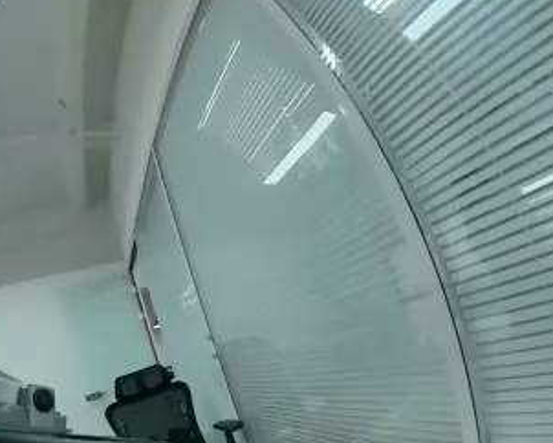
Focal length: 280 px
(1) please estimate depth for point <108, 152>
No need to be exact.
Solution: About 2707mm
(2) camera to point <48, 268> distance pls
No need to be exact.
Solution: About 2483mm
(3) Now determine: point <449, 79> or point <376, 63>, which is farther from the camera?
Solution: Point <376, 63>
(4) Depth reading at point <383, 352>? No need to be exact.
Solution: About 534mm
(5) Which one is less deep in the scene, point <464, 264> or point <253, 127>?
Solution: Point <464, 264>
